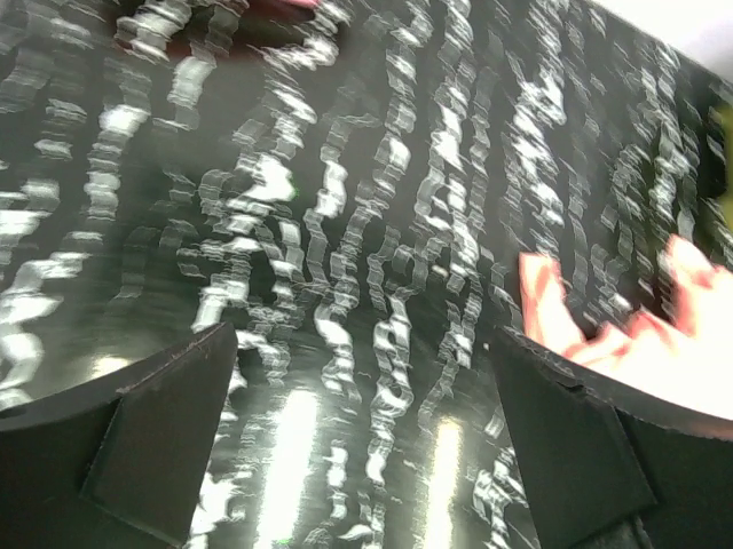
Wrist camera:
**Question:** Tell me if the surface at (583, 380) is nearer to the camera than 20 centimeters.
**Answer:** yes

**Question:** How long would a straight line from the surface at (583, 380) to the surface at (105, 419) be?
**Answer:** I'd say 93 millimeters.

